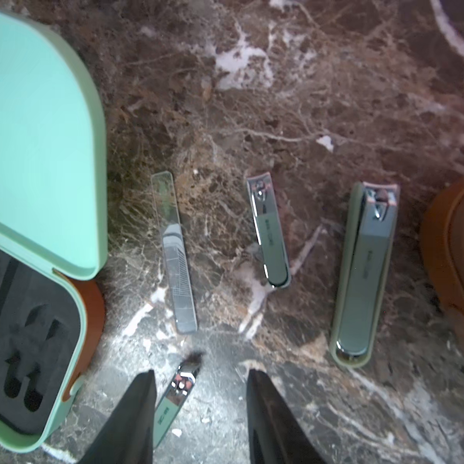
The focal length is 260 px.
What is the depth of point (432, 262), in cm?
12.1
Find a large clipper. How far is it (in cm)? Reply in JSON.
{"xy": [364, 273], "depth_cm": 12.5}
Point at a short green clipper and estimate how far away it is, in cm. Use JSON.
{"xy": [176, 393], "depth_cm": 15.0}
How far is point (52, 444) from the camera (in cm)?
17.5
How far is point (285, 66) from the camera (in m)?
0.139
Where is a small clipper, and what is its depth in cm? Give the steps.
Pixel: (269, 237)
Endpoints: (257, 175), (280, 287)
Size in pixels = √((280 - 257)² + (287 - 175)²) = 114 px
Physical size ≈ 5.7 cm
Depth = focal length × physical size / size in pixels = 260 × 5.7 / 114 = 13.0 cm
